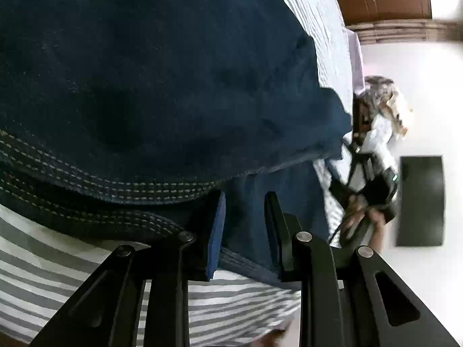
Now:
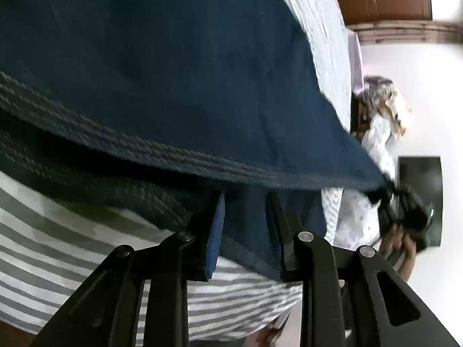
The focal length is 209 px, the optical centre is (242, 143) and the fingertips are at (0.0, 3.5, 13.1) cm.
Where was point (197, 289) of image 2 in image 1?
[204, 300]
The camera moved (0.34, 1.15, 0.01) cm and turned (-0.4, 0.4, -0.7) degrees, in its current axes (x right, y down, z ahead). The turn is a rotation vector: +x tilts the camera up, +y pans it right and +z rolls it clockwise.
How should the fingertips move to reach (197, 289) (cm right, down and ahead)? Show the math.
Same point in image 1: (204, 300)
Lens distortion: too large to triangulate
Depth ≈ 13.8 cm
Right of the camera ≈ -3.7 cm
Down from the camera ≈ 12.0 cm
From the fingertips = (right, down, depth) - fingertips = (-3.7, 12.0, 13.8) - (0.0, 3.5, 13.1) = (-3.7, 8.5, 0.7) cm
Is that point where the fingertips would close? no
